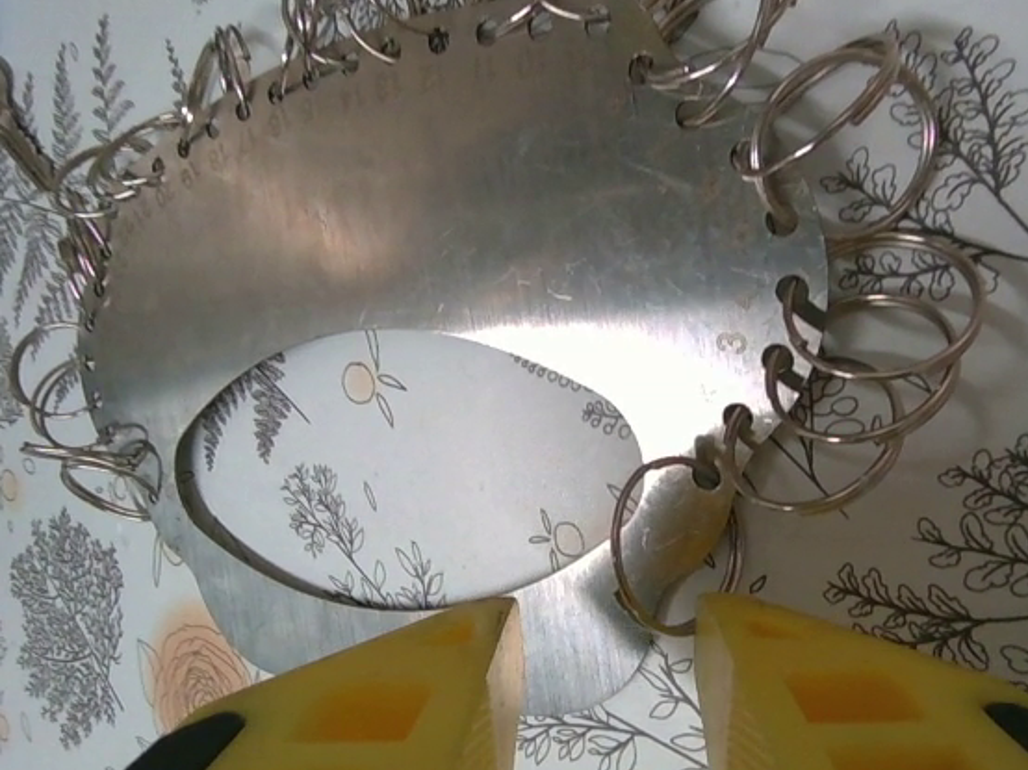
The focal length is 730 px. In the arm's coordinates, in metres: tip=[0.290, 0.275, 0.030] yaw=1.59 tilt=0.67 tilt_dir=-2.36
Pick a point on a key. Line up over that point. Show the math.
Key: at (30, 149)
Where the gripper would land: (660, 592)
Error right in the picture ≈ -0.182 m
Error up in the picture ≈ 0.096 m
Picture right, in the arm's axes = (cos(yaw), sin(yaw)) = (cos(1.59), sin(1.59)) = (-0.019, 1.000)
Picture up, in the arm's axes = (-sin(yaw), cos(yaw)) = (-1.000, -0.019)
Move = error right * picture right + error up * picture up = -0.182 * (-0.019, 1.000) + 0.096 * (-1.000, -0.019) = (-0.093, -0.184) m
Goal = tip + move = (0.290, 0.275) + (-0.093, -0.184) = (0.197, 0.091) m
Length of the move = sqrt((-0.093)^2 + (-0.184)^2) = 0.206 m
Lined up before moving (within 0.02 m)? 0.206 >= 0.02, so no
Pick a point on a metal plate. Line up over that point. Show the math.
Metal plate: at (505, 195)
Where the gripper would land: (660, 592)
Error right in the picture ≈ -0.023 m
Error up in the picture ≈ 0.061 m
Picture right, in the arm's axes = (cos(yaw), sin(yaw)) = (cos(1.59), sin(1.59)) = (-0.019, 1.000)
Picture up, in the arm's axes = (-sin(yaw), cos(yaw)) = (-1.000, -0.019)
Move = error right * picture right + error up * picture up = -0.023 * (-0.019, 1.000) + 0.061 * (-1.000, -0.019) = (-0.061, -0.024) m
Goal = tip + move = (0.290, 0.275) + (-0.061, -0.024) = (0.229, 0.251) m
Length of the move = sqrt((-0.061)^2 + (-0.024)^2) = 0.066 m
Lined up before moving (within 0.02 m)? 0.066 >= 0.02, so no
